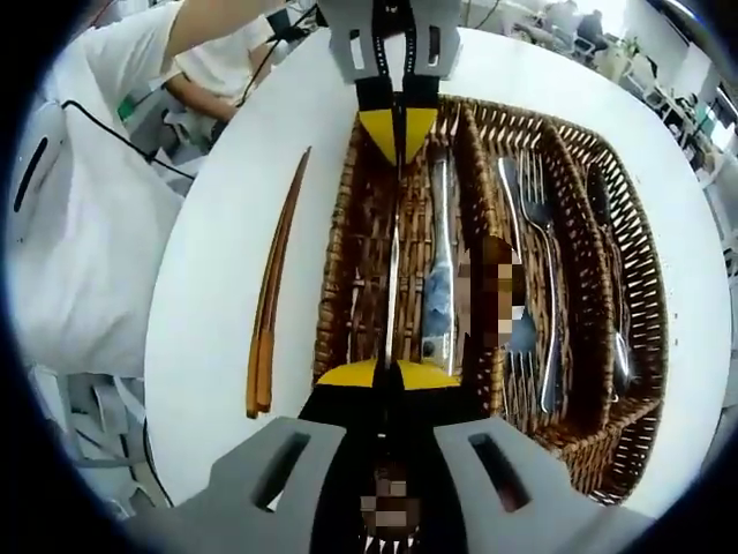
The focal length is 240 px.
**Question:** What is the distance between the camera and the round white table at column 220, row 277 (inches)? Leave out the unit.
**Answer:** 6.6

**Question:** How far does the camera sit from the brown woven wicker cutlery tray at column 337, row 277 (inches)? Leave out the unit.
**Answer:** 4.5

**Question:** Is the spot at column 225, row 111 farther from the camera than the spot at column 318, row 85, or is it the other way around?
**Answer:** spot at column 225, row 111

